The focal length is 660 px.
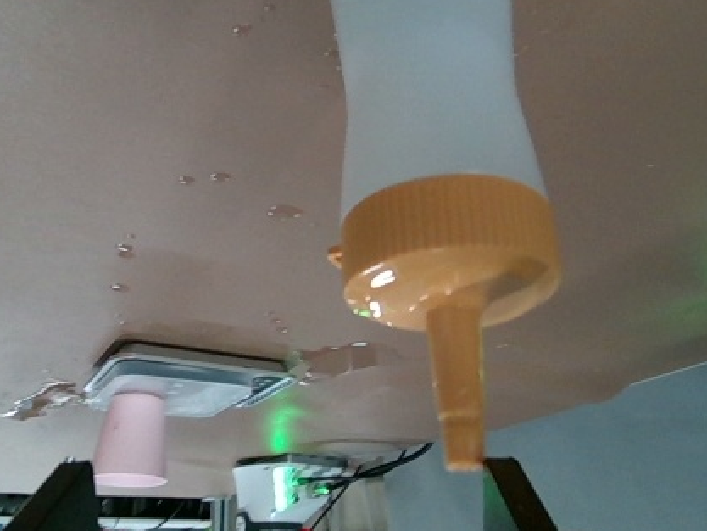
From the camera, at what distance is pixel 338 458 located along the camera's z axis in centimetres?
134.9

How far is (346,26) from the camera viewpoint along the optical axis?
19.6 cm

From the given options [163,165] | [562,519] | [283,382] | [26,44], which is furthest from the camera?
[562,519]

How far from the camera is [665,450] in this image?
4.861ft

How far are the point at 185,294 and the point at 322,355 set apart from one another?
0.217 meters

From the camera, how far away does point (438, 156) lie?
0.157 m

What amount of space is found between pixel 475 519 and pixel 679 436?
26.71 inches

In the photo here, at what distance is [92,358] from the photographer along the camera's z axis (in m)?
0.708

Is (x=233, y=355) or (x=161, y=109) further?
(x=233, y=355)

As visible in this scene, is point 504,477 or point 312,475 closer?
point 504,477

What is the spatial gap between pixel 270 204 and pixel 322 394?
19.79 inches

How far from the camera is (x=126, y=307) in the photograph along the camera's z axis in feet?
1.903

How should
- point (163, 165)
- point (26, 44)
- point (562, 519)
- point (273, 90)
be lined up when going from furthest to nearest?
point (562, 519), point (163, 165), point (273, 90), point (26, 44)

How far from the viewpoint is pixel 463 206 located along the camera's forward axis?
15.2 centimetres

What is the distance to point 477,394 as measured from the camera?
159 mm

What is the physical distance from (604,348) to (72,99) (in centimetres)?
63.6

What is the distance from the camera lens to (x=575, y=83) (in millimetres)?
335

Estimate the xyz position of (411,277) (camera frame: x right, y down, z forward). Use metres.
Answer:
(0.014, 0.003, 0.157)

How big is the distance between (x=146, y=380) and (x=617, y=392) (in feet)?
2.149

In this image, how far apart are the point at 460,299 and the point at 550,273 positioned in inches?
0.91

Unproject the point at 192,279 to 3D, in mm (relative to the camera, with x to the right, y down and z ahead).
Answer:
(-130, 11, 529)

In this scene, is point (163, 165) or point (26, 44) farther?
point (163, 165)

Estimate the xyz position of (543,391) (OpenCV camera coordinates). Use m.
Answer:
(0.260, 0.172, 0.919)
